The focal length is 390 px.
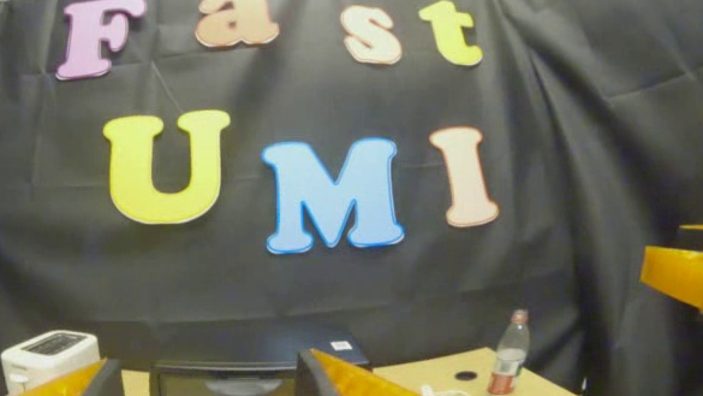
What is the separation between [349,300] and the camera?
3.332 feet

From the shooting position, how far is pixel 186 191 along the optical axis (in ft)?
3.104

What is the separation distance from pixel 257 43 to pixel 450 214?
83.0 centimetres

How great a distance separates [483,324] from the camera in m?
1.086

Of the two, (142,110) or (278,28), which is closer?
(142,110)

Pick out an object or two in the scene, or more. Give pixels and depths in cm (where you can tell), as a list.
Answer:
- red label [501,383]
- white toaster [48,358]: 48.4 cm

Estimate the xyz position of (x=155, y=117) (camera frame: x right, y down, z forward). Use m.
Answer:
(-0.544, -0.265, 0.965)

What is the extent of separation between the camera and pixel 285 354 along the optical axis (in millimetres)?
611

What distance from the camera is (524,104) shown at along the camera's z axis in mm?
1294

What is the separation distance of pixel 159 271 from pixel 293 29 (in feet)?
3.116

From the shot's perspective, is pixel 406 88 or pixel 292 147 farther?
pixel 406 88

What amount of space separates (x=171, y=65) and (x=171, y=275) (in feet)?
2.355

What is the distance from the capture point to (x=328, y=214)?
104.3 centimetres

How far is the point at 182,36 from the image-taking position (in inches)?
41.52

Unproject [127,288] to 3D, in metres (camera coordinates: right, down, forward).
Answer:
(-0.567, 0.283, 0.861)

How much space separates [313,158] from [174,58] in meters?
0.558

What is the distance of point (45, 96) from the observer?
0.876 m

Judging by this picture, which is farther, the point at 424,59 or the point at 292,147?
the point at 424,59
